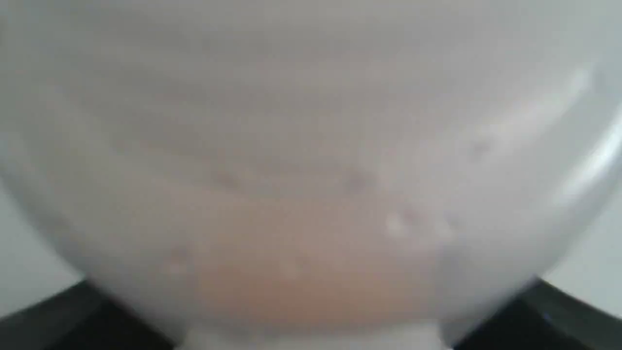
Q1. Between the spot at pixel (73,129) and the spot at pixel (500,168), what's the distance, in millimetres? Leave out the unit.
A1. 220

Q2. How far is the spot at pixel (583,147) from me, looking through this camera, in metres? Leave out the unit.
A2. 0.228

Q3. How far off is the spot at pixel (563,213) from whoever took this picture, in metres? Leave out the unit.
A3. 0.209

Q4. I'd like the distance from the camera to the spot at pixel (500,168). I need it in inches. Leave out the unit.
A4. 8.7

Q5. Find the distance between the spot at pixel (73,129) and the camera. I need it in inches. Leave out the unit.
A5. 8.9

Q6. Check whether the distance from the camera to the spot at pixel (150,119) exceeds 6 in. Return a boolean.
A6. true

